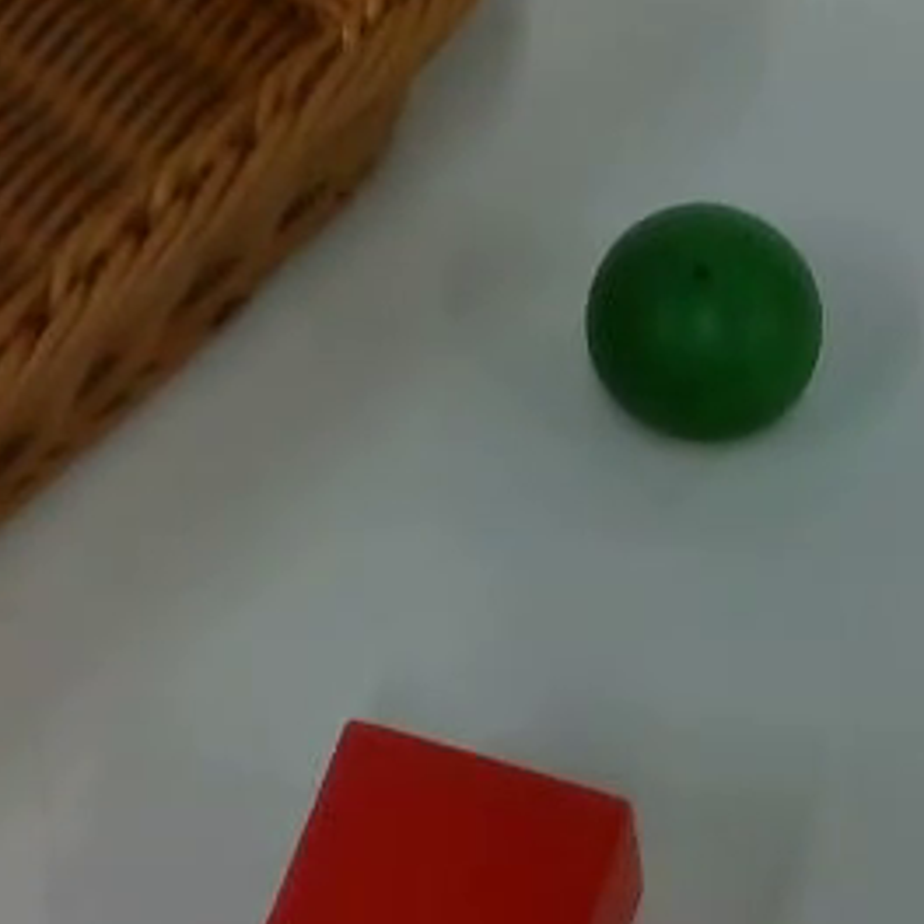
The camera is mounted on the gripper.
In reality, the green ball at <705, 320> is four centimetres wide.
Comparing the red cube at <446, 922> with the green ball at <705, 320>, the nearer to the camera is the red cube.
